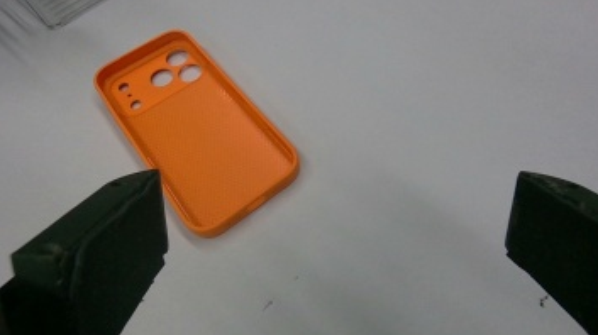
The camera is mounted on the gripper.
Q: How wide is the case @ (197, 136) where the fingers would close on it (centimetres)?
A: I'd put it at 7.5 cm.
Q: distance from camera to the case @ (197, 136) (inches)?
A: Around 9.3 in.
